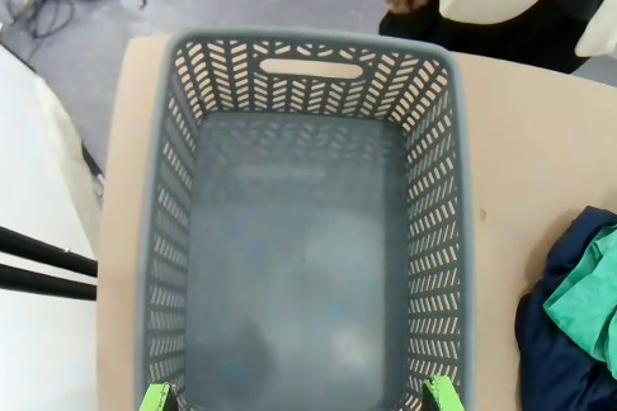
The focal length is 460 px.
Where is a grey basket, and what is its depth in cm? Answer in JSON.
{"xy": [306, 291], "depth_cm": 41.4}
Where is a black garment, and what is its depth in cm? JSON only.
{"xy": [540, 37], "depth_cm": 60.4}
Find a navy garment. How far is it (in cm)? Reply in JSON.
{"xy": [569, 390], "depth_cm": 39.4}
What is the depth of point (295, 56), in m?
0.338
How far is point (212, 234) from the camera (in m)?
0.409
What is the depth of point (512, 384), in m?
0.432
